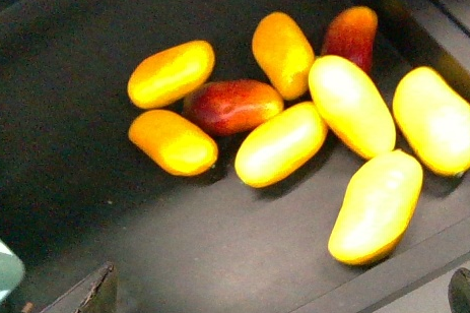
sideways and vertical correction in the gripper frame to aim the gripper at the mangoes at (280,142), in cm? right by 2.1 centimetres; down by 9.0 centimetres
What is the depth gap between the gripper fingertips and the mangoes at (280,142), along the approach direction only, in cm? 29.2 centimetres
